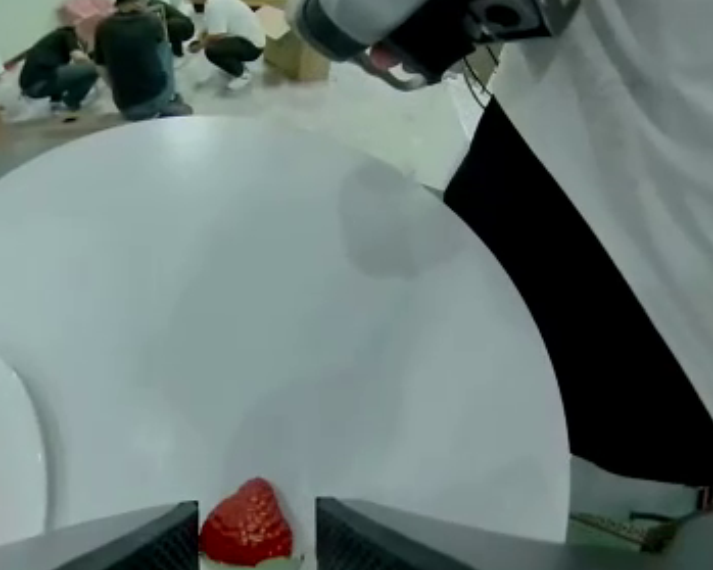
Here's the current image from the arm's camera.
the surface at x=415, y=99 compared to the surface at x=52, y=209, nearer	The surface at x=52, y=209.
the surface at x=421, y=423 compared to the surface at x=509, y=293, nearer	The surface at x=421, y=423.
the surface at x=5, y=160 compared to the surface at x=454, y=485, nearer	The surface at x=454, y=485.
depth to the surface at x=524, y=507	12.6 cm.
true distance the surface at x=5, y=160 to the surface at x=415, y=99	298.2 cm.
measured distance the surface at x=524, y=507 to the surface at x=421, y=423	6.9 cm.
